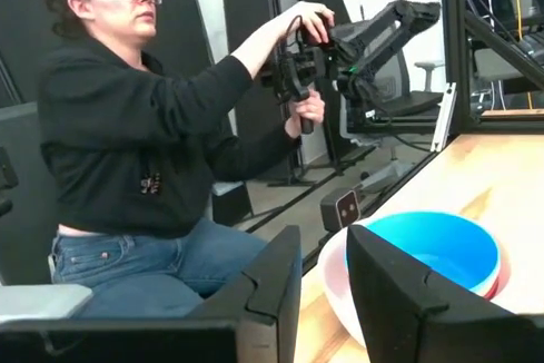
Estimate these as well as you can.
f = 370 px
How far ahead of the fingertips is the blue bowl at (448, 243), measured along the gripper's pointing direction (cm)? A rough figure will do. Number only.
19
Distance and direction, both horizontal and vertical, from the gripper's aim to the blue bowl (cm)? A rough figure will do. Number only. Positive means right and up.
[+13, -12]
